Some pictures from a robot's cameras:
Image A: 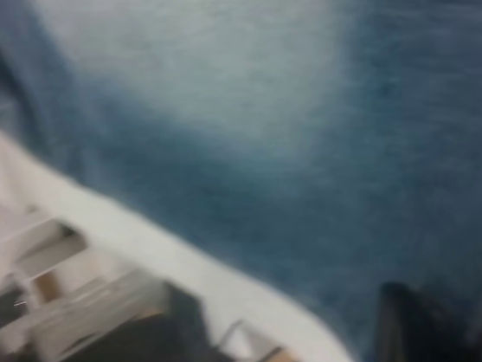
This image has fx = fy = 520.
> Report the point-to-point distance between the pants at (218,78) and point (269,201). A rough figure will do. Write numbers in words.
five centimetres
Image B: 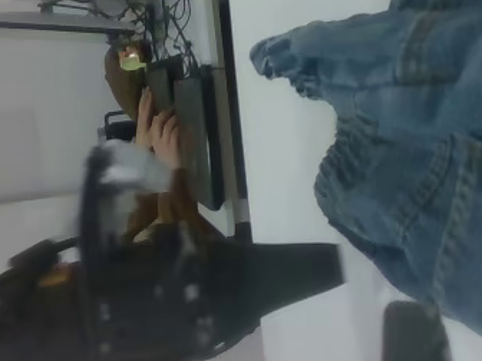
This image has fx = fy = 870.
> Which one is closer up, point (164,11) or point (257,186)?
point (257,186)
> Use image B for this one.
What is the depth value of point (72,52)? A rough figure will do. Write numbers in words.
two hundred eighty centimetres
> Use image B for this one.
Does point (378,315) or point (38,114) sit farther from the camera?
point (38,114)
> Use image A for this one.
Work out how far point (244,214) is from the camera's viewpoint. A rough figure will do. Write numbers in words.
twenty-three centimetres
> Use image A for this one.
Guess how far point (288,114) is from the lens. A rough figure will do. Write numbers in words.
nineteen centimetres
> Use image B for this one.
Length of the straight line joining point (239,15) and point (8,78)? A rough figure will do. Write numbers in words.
two hundred eight centimetres
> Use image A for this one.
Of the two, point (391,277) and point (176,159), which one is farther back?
point (176,159)
